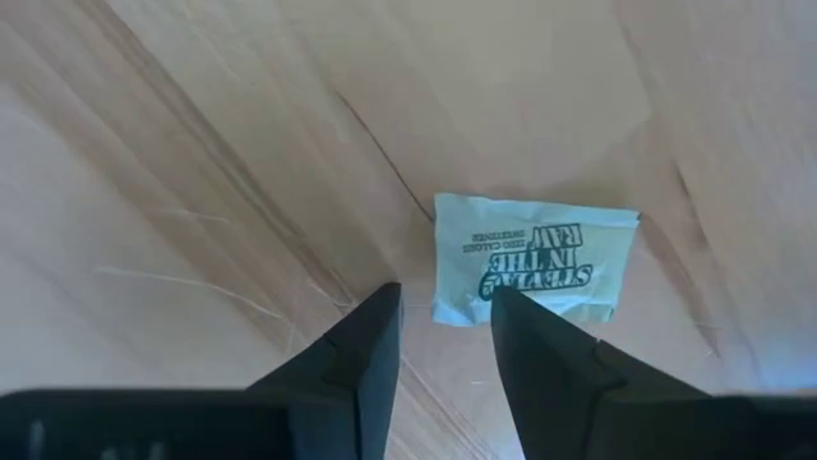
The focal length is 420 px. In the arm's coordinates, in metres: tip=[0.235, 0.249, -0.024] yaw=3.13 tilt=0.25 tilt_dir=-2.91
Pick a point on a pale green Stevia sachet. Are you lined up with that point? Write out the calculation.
Pale green Stevia sachet: pixel (543, 248)
Spot straight below the gripper: (450, 300)
Error right in the image ≈ 0.022 m
Error up in the image ≈ 0.015 m
Image right, in the arm's axes = (cos(yaw), sin(yaw)) = (cos(3.13), sin(3.13)) = (-1.000, 0.012)
Image up, in the arm's axes = (-sin(yaw), cos(yaw)) = (-0.012, -1.000)
Move = error right × image right + error up × image up = 0.022 × (-1.000, 0.012) + 0.015 × (-0.012, -1.000) = (-0.022, -0.015) m
New position = tip + move = (0.235, 0.249) + (-0.022, -0.015) = (0.213, 0.234) m
Length of the move = √((-0.022)² + (-0.015)²) = 0.027 m
Lined up (within 0.02 m)? 0.027 ≥ 0.02, so no
